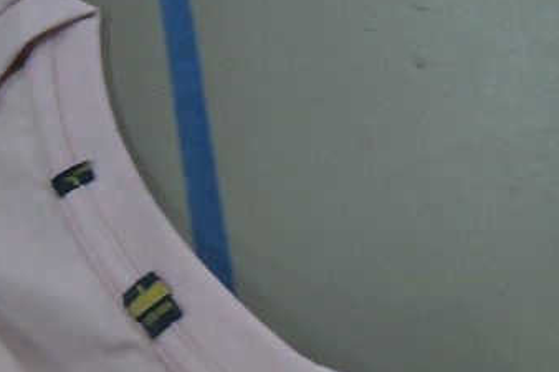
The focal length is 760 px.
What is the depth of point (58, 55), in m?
0.248
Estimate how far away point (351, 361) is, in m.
0.213
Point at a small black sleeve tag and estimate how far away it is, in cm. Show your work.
Position in the image: (70, 179)
Edges: (55, 187), (92, 168)
Size in the image = sqrt((92 - 55)^2 + (187 - 168)^2) = 42 px
True size ≈ 1.2 cm
Depth = focal length * true size / size in the image = 760 * 1.2 / 42 = 21.7 cm
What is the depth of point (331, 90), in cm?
24.2
